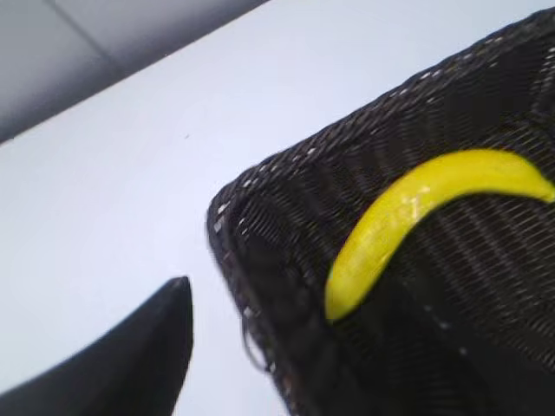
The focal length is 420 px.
> Which is the more distant of the spot at [205, 148] and the spot at [473, 66]?
(a) the spot at [473, 66]
(b) the spot at [205, 148]
b
> Need the camera-distance difference: the spot at [315, 237] minus the spot at [171, 321].
(a) 54.7 cm
(b) 11.5 cm
(c) 5.2 cm
(d) 25.0 cm
d
> what depth is the spot at [112, 345] at
(a) 39.3 cm
(b) 8.2 cm
(c) 23.3 cm
(d) 13.8 cm
b
> Tell me if the spot at [207, 289] is nearer to the camera than 20 cm.
(a) No
(b) Yes
a
> Report the depth value at the spot at [389, 130].
(a) 77.5 cm
(b) 49.4 cm
(c) 121.7 cm
(d) 31.4 cm
d
> how far apart the spot at [315, 237] and the spot at [171, 321]
(a) 49.5 cm
(b) 25.6 cm
(c) 6.9 cm
(d) 13.2 cm
b
